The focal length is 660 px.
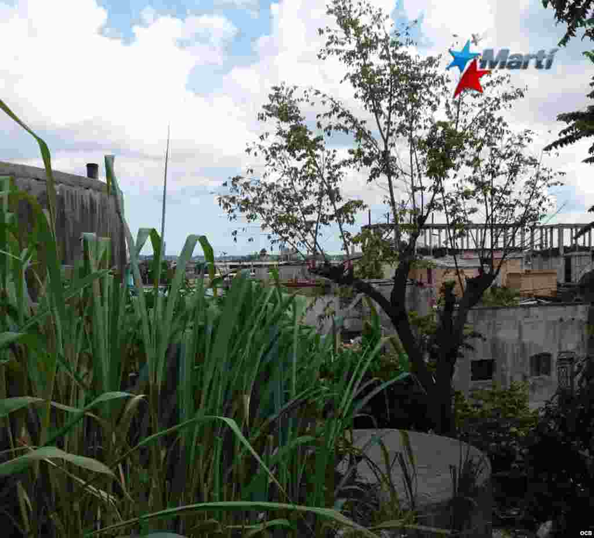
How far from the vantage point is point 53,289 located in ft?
2.71

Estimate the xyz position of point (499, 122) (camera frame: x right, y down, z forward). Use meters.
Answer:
(3.03, -2.18, 9.85)

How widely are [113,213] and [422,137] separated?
6774 millimetres

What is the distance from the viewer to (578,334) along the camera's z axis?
653 inches

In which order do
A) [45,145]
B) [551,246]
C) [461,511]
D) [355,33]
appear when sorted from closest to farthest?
[45,145] < [461,511] < [355,33] < [551,246]

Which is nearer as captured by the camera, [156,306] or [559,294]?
[156,306]

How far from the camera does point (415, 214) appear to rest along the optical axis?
31.1ft

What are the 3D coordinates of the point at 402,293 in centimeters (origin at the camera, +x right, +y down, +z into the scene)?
(142, 33, 891)

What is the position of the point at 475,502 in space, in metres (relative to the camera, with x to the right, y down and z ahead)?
(0.63, 0.82, 2.32)

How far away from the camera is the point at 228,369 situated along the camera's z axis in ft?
3.93

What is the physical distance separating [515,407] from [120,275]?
28.9 ft

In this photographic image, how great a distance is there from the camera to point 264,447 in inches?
46.5

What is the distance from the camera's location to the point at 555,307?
16.1 m

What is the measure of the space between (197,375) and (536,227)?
10336 millimetres

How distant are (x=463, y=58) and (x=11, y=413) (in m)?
9.68

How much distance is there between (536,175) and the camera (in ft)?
33.2

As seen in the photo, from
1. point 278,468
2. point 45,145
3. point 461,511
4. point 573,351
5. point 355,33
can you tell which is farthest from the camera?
point 573,351

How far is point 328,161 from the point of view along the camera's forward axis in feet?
31.8

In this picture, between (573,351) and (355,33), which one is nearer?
(355,33)

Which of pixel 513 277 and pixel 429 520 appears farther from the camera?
pixel 513 277

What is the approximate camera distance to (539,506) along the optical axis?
4457 millimetres

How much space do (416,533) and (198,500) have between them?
39.7 inches

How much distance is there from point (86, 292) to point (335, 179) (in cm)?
860
